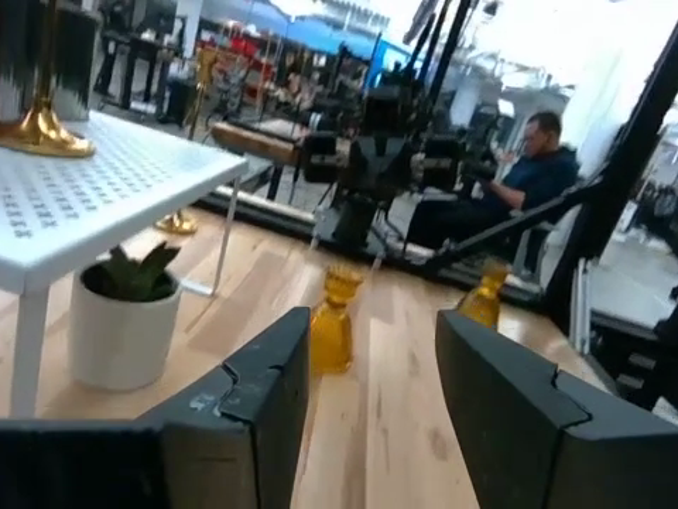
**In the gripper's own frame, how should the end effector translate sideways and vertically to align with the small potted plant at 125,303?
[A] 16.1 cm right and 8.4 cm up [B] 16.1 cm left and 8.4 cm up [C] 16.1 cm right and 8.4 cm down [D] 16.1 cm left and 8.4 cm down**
D

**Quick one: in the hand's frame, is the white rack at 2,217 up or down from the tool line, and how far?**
0.3 cm up

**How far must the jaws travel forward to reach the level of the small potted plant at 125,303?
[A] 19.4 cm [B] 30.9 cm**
A

